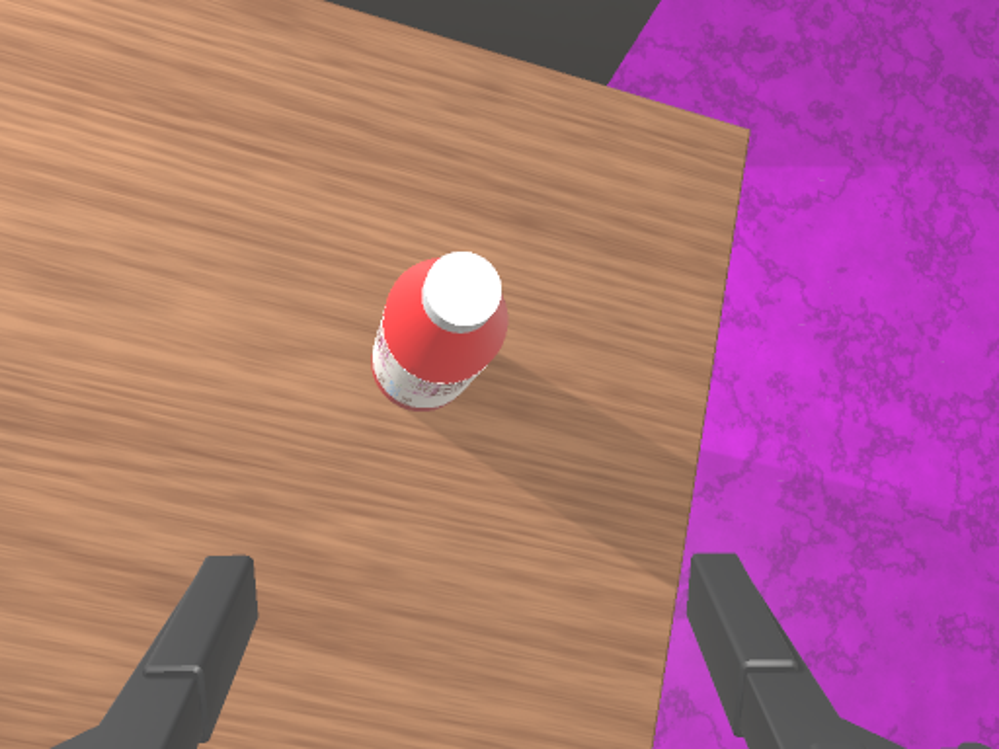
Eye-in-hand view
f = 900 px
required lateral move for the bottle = left
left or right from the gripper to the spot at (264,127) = left
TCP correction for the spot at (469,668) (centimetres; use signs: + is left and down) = 0.4, 21.8
